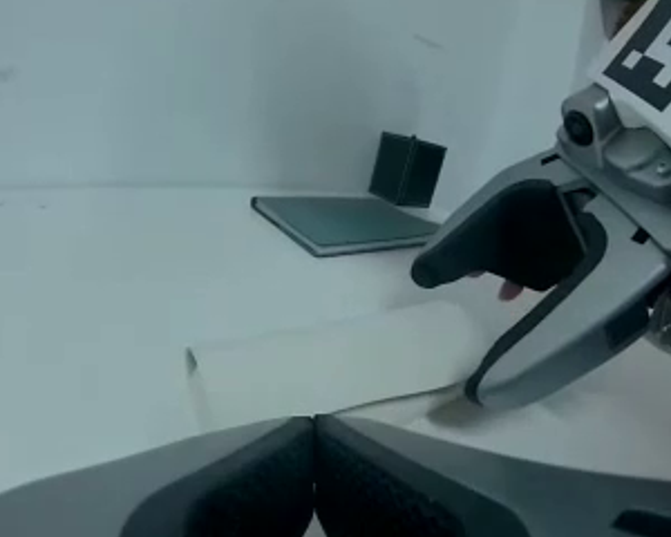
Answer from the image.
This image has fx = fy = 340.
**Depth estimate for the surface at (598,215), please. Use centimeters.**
roughly 12.8 cm

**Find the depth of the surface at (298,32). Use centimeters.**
roughly 42.6 cm

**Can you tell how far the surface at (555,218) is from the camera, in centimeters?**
roughly 16.7 cm

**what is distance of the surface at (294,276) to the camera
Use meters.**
roughly 0.286 m

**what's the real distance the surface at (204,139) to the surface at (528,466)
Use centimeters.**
roughly 48.1 cm

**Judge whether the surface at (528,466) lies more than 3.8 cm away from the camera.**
yep

